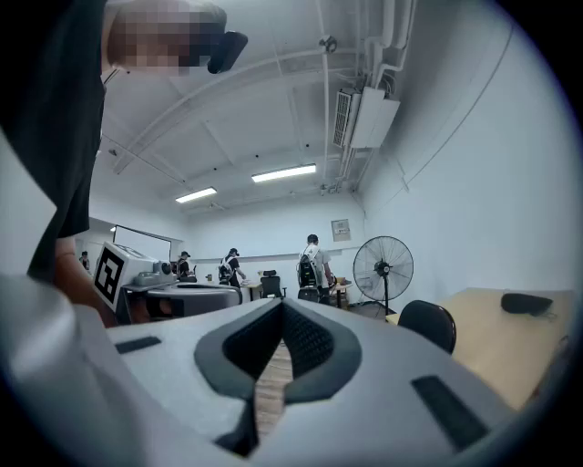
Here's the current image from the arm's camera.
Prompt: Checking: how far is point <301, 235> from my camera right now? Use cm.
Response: 375.4

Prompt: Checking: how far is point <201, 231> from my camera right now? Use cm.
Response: 444.7

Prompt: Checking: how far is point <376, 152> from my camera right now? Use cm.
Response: 220.8

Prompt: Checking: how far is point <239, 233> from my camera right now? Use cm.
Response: 414.0

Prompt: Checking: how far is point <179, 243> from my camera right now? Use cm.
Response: 437.0

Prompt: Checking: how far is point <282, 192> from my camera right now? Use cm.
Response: 373.7

